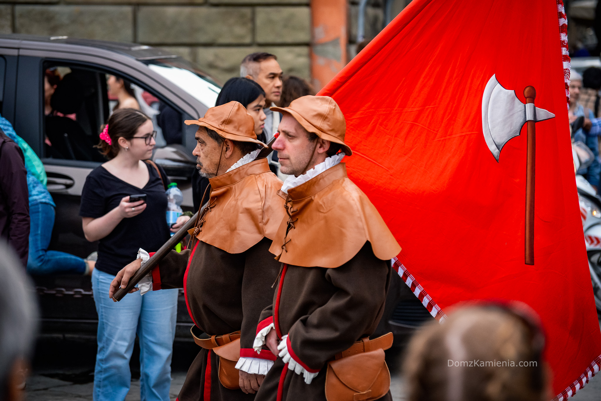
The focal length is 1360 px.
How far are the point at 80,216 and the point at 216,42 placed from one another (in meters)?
10.7

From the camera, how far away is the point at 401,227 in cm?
623

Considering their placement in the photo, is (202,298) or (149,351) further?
(149,351)

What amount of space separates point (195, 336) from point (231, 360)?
0.52 meters

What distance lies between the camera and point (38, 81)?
31.5ft

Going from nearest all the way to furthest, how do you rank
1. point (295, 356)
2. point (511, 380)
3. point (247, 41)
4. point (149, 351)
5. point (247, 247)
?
point (511, 380) < point (295, 356) < point (247, 247) < point (149, 351) < point (247, 41)

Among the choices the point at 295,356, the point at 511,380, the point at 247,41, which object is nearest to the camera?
the point at 511,380

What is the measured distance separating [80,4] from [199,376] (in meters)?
13.1

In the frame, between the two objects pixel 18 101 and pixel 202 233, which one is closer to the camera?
pixel 202 233

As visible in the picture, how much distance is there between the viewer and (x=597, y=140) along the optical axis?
14859 millimetres

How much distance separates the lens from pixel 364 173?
252 inches

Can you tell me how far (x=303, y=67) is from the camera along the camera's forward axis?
755 inches

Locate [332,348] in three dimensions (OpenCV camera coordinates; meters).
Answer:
(0.11, 0.50, 4.57)

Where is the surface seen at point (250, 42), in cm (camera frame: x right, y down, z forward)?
(-69, -220, 1894)

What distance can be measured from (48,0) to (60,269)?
9902 mm

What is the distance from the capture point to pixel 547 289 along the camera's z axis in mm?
5996

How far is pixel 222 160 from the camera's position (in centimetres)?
610

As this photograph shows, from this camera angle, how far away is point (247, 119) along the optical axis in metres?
6.09

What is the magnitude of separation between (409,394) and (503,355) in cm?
27

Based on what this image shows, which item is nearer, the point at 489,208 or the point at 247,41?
the point at 489,208

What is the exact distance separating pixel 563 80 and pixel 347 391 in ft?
7.16

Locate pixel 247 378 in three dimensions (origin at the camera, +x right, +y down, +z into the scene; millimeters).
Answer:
(-210, 711, 5422)

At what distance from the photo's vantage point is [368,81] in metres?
6.31
